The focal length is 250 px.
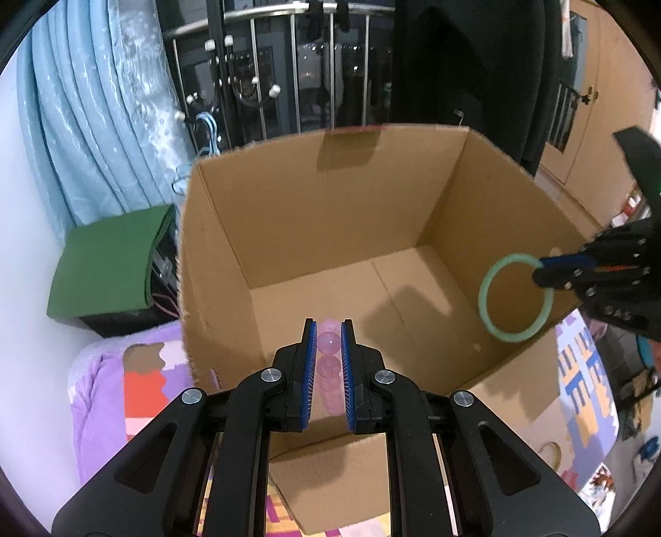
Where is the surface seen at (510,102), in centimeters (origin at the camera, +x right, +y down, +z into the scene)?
(43.1, -39.2, 38.2)

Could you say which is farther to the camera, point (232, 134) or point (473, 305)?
point (232, 134)

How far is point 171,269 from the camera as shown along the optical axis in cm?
68.7

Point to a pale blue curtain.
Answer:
(95,116)

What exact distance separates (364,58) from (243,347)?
0.941m

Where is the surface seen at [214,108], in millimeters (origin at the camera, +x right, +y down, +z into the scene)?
(-212, -305, 380)

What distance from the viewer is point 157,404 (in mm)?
251

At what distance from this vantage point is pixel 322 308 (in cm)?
33.9

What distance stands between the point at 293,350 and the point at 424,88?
0.800 metres

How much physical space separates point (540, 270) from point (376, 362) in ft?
0.565

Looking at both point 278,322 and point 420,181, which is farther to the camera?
point 278,322

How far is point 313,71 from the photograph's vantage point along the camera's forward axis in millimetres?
671

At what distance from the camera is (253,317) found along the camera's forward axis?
31.2cm

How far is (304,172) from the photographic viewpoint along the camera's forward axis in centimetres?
23.4

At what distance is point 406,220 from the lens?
0.339m

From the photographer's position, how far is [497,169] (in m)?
0.224

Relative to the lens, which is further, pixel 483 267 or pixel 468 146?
pixel 483 267

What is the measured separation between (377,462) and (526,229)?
26.4cm
